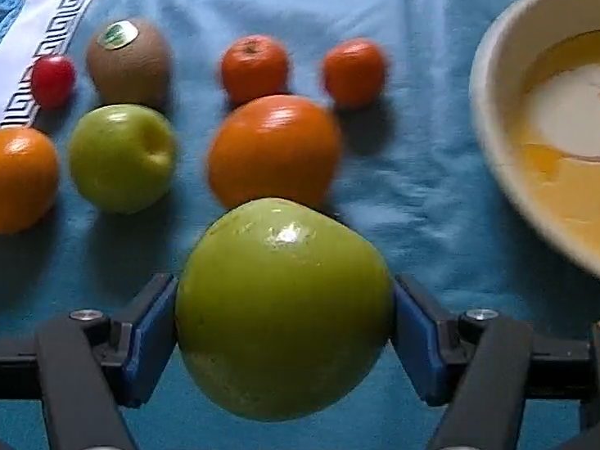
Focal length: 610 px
- To turn away from the blue patterned cloth located at (427, 227), should the wrist camera pan right or left?
= left
- To move the bowl located at (564, 10) toward the middle of the image, do I slide it right or left?
= left
